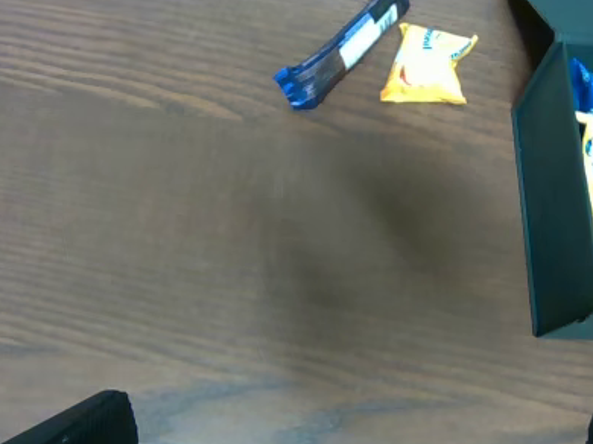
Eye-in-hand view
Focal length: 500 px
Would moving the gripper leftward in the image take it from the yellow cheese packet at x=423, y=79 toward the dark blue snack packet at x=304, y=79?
yes
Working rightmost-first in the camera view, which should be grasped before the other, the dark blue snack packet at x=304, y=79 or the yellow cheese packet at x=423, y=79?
the yellow cheese packet
